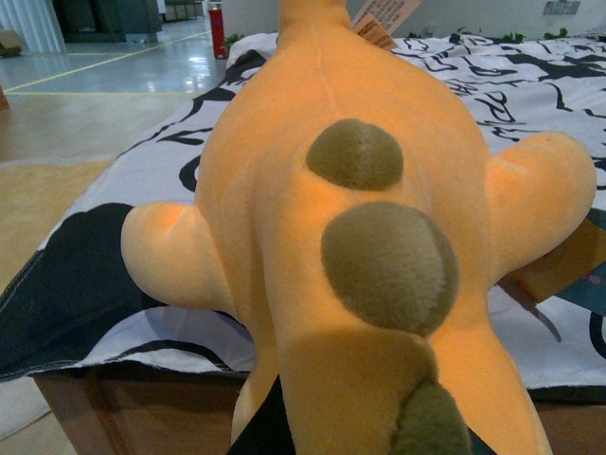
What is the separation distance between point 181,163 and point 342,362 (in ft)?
0.908

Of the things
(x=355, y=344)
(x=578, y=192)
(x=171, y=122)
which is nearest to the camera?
(x=355, y=344)

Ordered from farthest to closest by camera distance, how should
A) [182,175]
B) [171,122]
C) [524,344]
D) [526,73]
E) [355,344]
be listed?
[526,73]
[171,122]
[182,175]
[524,344]
[355,344]

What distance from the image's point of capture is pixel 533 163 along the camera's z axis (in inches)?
5.29

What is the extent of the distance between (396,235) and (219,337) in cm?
16.5

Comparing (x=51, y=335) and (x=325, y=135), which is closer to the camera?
(x=325, y=135)

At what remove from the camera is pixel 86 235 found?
234 millimetres

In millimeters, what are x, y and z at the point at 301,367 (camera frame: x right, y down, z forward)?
(0, 23, 65)

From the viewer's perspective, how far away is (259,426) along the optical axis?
68 mm

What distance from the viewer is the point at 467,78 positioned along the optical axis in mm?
685

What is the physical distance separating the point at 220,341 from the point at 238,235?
0.112 m

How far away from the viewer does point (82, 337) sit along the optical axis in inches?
7.86

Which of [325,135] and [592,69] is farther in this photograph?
[592,69]

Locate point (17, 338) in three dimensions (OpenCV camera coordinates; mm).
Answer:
(-150, 56, 196)

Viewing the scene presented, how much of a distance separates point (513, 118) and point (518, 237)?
0.461 m

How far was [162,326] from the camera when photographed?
0.680 feet

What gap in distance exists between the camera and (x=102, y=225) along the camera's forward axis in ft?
0.786

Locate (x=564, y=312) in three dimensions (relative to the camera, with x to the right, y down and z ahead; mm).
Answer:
(145, 44, 207)

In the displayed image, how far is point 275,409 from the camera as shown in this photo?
7.0 centimetres

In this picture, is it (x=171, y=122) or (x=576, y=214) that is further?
(x=171, y=122)

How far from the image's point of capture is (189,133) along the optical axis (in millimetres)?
366

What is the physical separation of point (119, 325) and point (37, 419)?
70.6 centimetres

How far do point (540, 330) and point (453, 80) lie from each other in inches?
22.94
